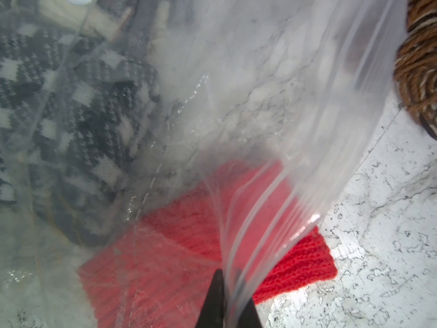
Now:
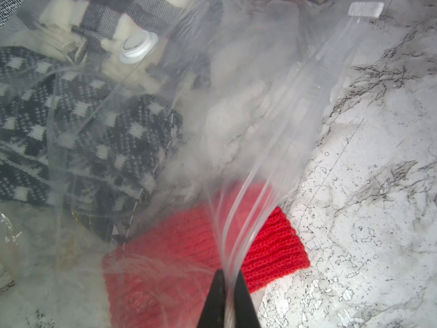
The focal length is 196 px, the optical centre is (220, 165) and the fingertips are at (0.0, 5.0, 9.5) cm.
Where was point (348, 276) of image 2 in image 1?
[384, 295]
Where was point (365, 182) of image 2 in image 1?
[422, 169]
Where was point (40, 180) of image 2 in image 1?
out of view
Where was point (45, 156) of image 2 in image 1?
out of view
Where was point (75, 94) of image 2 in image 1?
out of view
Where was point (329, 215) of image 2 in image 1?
[363, 215]
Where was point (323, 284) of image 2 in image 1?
[348, 303]
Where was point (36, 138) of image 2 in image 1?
out of view
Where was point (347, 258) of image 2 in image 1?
[385, 272]
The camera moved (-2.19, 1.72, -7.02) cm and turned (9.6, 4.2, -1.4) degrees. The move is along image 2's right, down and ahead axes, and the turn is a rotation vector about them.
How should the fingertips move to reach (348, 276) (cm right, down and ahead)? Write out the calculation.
Same point in image 1: (384, 295)
Lens distortion: small
Corrected for the turn = (384, 295) rotated by (-9.6, -4.2, 1.4) degrees = (377, 343)
Parallax in y = 343 - 276 = 67 px
Pixels from centre = 343 - 165 = 178 px
Depth = (focal length * move down - pixels from centre * move ahead) / parallax = (196 * 1.72 - 178 * (-7.02)) / 67 = (337.12 - (-1249.56)) / 67 = 1586.68 / 67 = 23.7 cm
Right of the camera ~ 15.5 cm
Down from the camera ~ 12.6 cm
Offset = (right, down, depth) - fingertips = (15.5, 12.6, 23.7) - (0.0, 5.0, 9.5) = (15.5, 7.6, 14.2) cm
Between the fingers? no
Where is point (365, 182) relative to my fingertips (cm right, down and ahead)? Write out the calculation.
Same point in image 1: (422, 169)
Lens distortion: small
Corrected for the turn = (422, 169) rotated by (-9.6, -4.2, 1.4) degrees = (397, 205)
Parallax in x = 397 - 365 = 32 px
Pixels from centre = 397 - 220 = 177 px
Depth = (focal length * move right - pixels from centre * move ahead) / parallax = (196 * (-2.19) - 177 * (-7.02)) / 32 = (-429.24 - (-1242.54)) / 32 = 813.3 / 32 = 25.4 cm
Right of the camera = (x - centre x) * depth / focal length = (365 - 220) * 25.4 / 196 = 18.8 cm
Down from the camera = (y - centre y) * depth / focal length = (182 - 165) * 25.4 / 196 = 2.2 cm
Offset = (right, down, depth) - fingertips = (18.8, 2.2, 25.4) - (0.0, 5.0, 9.5) = (18.8, -2.8, 15.9) cm
Between the fingers? no
